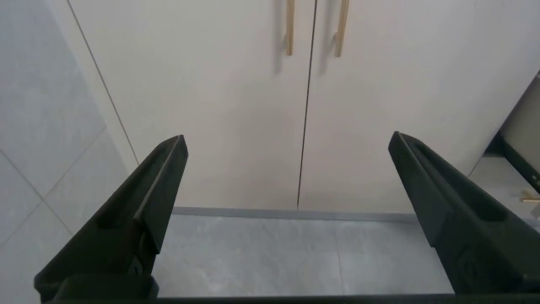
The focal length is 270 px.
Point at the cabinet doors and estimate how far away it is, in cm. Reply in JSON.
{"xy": [380, 110], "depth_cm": 54.4}
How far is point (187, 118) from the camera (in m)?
0.58
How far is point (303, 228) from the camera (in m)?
0.85
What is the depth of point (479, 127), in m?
0.55
